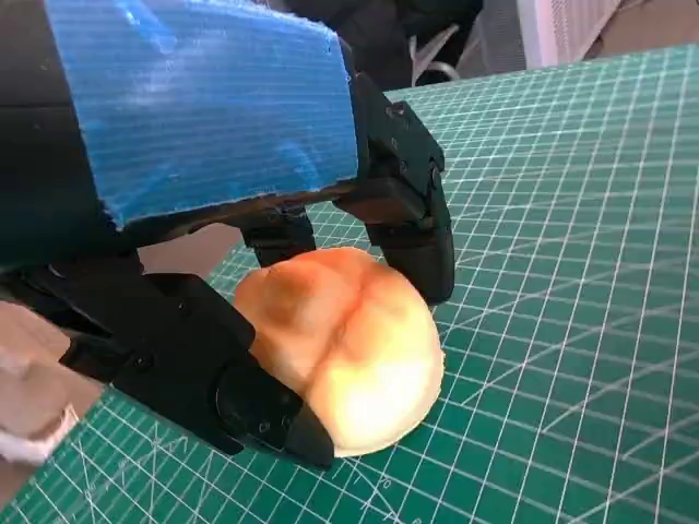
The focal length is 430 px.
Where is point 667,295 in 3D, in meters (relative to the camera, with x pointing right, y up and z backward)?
(0.103, -0.010, -0.136)

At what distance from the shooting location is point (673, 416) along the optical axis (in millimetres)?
112

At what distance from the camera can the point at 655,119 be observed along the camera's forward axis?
7.76 inches

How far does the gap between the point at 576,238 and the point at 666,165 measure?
0.053m

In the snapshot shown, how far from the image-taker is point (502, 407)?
13.2 centimetres

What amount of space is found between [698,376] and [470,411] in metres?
0.063

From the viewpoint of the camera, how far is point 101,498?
0.555ft

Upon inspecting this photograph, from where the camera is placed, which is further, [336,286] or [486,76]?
[486,76]

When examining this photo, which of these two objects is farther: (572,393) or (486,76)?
(486,76)

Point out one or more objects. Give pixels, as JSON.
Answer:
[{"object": "small round bun", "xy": [350, 349]}]

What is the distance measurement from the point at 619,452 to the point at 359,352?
7.3 centimetres

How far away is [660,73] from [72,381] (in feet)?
2.323

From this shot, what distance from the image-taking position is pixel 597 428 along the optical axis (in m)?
0.117

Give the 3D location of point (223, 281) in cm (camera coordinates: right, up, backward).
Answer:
(-7.2, -0.9, -24.7)

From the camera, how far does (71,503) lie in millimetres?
173

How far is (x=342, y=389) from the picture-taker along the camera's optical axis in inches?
4.29

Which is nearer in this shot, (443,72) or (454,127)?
(454,127)

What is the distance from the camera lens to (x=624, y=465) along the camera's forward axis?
109 mm
